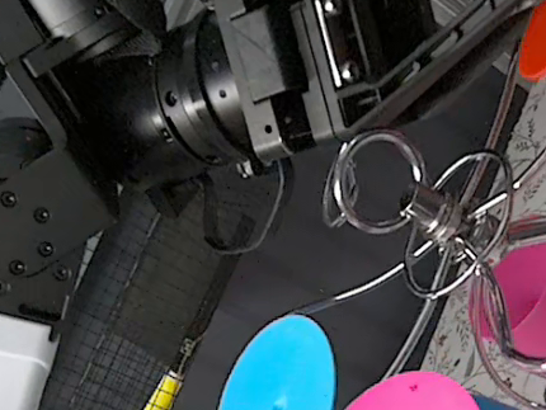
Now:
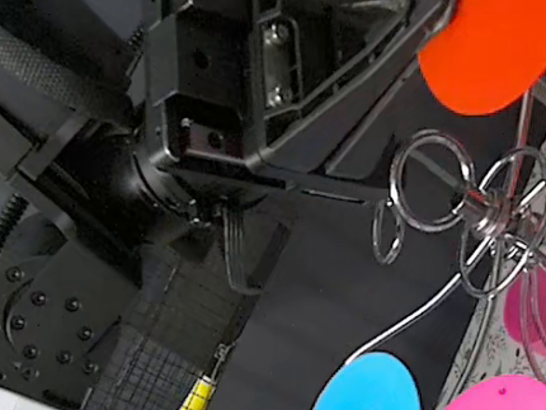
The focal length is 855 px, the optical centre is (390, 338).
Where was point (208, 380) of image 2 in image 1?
[175, 375]
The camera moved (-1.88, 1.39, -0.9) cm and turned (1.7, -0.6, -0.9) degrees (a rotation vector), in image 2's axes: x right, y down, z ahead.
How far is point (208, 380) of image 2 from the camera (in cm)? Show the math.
Match in image 1: (175, 375)
Lens distortion: small
Corrected for the turn = (175, 375) rotated by (-1.7, 0.6, 0.9) degrees = (183, 397)
Shift in x = 183 - 208 = -25 px
Pixels from centre = 183 - 390 = -207 px
Depth = (focal length × move right - pixels from centre × move ahead) / shift = (855 × (-1.88) - (-207) × (-0.9)) / (-25) = (-1607.4 - 186.3) / (-25) = -1793.7 / (-25) = 71.7 cm
